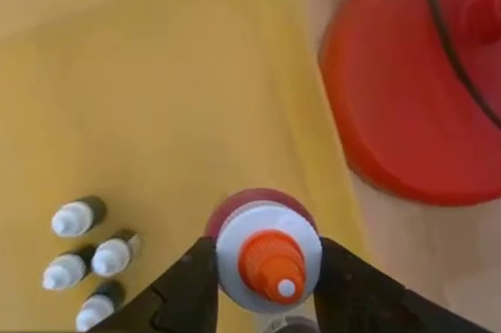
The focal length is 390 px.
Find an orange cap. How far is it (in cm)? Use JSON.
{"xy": [271, 260], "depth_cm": 9.0}
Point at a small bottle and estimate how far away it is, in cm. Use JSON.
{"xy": [79, 215], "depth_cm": 19.9}
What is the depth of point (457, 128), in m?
0.204
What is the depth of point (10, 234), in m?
0.239
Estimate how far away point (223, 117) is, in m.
0.231
